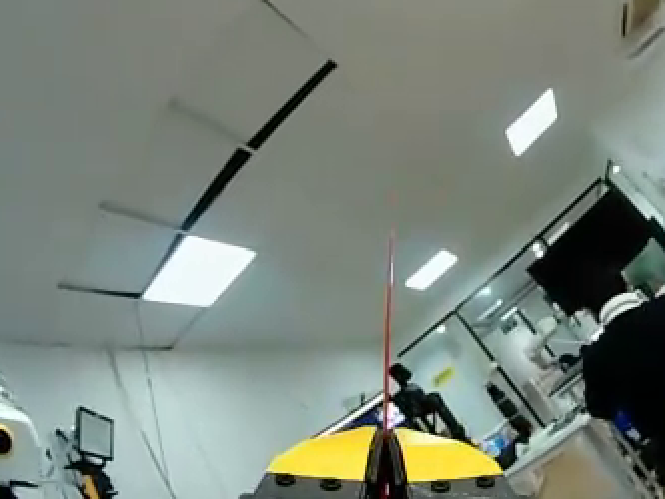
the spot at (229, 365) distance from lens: 355 centimetres
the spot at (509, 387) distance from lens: 516 centimetres
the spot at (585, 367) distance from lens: 121 centimetres
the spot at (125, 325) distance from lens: 261 centimetres
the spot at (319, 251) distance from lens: 322 centimetres
